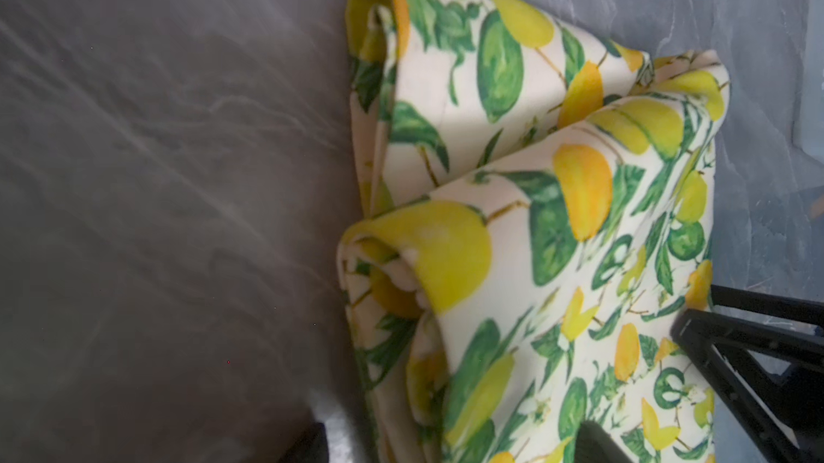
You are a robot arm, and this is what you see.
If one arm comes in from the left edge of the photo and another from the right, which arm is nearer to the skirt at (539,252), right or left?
right
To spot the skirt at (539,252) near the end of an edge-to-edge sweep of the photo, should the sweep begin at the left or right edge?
left
